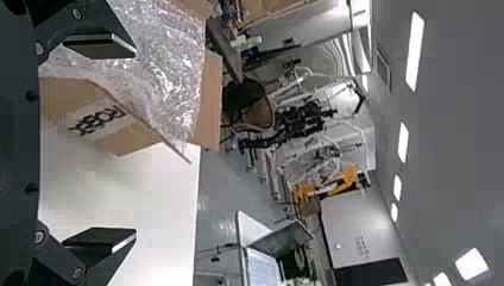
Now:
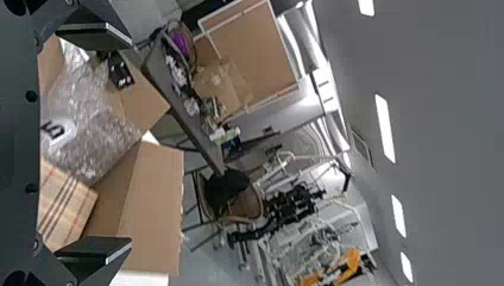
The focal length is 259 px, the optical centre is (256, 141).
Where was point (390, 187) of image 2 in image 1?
[402, 114]
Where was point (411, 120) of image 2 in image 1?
[445, 47]
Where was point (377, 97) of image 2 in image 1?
[414, 15]
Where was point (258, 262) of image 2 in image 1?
[264, 167]
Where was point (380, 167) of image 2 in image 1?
[398, 93]
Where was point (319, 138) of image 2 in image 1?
[340, 57]
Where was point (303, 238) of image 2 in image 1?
[308, 152]
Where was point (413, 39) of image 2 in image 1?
out of view
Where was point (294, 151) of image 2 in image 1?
[312, 68]
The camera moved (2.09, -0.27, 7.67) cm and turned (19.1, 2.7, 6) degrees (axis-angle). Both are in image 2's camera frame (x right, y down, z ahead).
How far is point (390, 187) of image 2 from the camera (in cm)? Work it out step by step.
Match in image 1: (402, 114)
Lens distortion: small
Corrected for the turn = (402, 114) rotated by (-19.1, -2.7, -6) degrees = (389, 186)
Parallax in x = 389 - 390 = -1 px, too small to triangulate
Depth ≈ 522.7 cm
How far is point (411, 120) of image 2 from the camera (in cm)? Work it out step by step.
Match in image 1: (445, 47)
Lens distortion: small
Corrected for the turn = (445, 47) rotated by (-19.1, -2.7, -6) degrees = (409, 122)
Parallax in x = 409 - 411 = -2 px, too small to triangulate
Depth ≈ 332.0 cm
